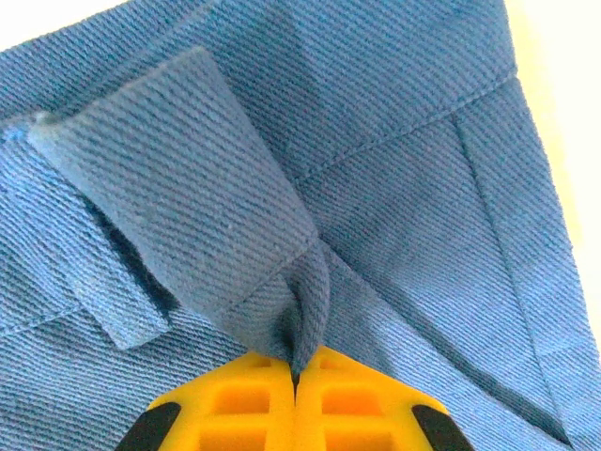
How much is the distance from the surface at x=109, y=405 to the surface at x=386, y=378 in cm? Format: JSON
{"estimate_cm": 7.2}
Estimate the distance that separates the surface at x=262, y=404 and the surface at x=379, y=69. Use cm. Format: JSON
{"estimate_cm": 7.5}
how far apart the surface at x=417, y=57 and the surface at x=38, y=392
Use cm. Format: JSON
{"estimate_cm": 12.3}
What's the depth to the surface at x=262, y=404 in cm? Format: JSON
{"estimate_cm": 7.3}
nearer the camera? the surface at x=386, y=378 or the surface at x=412, y=269
Format: JSON
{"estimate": "surface at x=386, y=378"}
How far does the camera sit from the surface at x=417, y=57 in cm? Format: JSON
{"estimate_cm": 8.1}
